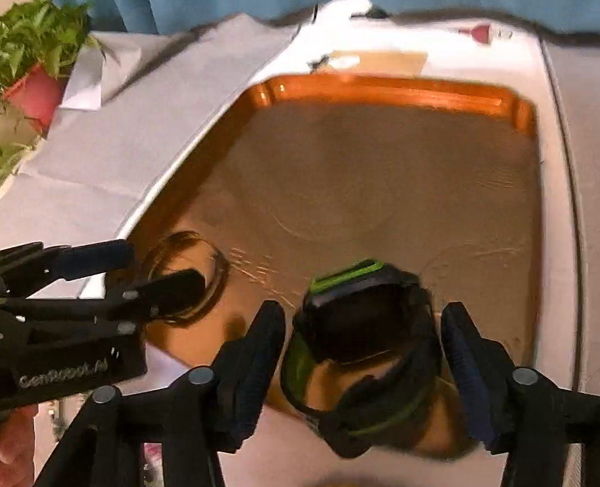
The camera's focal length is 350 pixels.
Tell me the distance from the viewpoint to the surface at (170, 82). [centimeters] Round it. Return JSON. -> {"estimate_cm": 45}
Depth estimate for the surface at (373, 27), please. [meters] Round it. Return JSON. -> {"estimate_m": 0.38}
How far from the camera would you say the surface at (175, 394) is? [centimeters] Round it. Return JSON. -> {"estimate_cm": 7}
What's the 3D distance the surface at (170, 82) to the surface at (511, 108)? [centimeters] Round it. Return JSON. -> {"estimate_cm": 45}
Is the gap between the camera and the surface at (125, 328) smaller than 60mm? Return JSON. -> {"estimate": false}
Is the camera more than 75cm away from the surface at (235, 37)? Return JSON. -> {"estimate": false}
